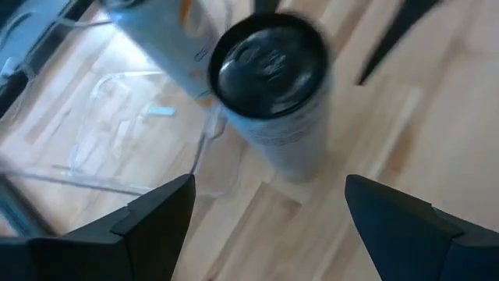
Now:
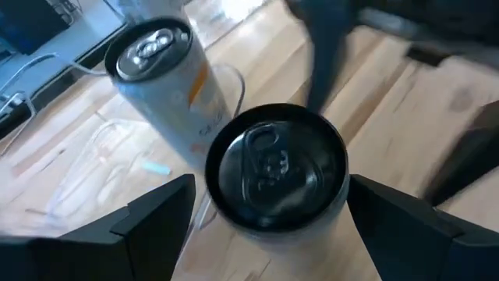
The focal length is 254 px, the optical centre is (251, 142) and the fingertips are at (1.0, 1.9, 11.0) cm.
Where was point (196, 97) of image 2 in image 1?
[187, 17]
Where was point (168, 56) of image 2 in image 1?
out of view
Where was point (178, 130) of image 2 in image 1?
[176, 57]
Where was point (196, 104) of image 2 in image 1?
[187, 25]
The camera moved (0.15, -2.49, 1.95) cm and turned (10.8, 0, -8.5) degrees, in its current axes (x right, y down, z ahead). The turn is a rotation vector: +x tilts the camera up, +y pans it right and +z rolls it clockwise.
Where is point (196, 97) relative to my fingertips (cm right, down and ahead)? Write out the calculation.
Same point in image 1: (187, 17)
Lens distortion: small
Corrected for the turn = (187, 17) rotated by (-10.8, 0, 8.5) degrees = (206, 65)
Shift in y = 65 - 97 = -32 px
Pixels from centre = 65 - 142 = -77 px
Depth = (focal length * move down - pixels from centre * move ahead) / shift = (254 * (-2.49) - (-77) * 1.95) / (-32) = (-632.46 - (-150.15)) / (-32) = -482.31 / (-32) = 15.1 cm
Right of the camera = (x - centre x) * depth / focal length = (196 - 251) * 15.1 / 254 = -3.3 cm
Down from the camera = (y - centre y) * depth / focal length = (97 - 142) * 15.1 / 254 = -2.7 cm
From the fingertips = (right, down, depth) - fingertips = (-3.3, -2.7, 15.1) - (1.0, 1.9, 11.0) = (-4.3, -4.6, 4.1) cm
Between the fingers? no
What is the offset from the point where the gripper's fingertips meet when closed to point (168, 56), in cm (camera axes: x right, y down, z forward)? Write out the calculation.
Same point in image 1: out of view, so can't triangulate
Estimated depth ≈ 13.3 cm
Right of the camera = (x - centre x) * depth / focal length = (168 - 251) * 13.3 / 254 = -4.3 cm
Down from the camera = (y - centre y) * depth / focal length = (56 - 142) * 13.3 / 254 = -4.5 cm
From the fingertips = (right, down, depth) - fingertips = (-4.3, -4.5, 13.3) - (1.0, 1.9, 11.0) = (-5.3, -6.4, 2.3) cm
Between the fingers? no
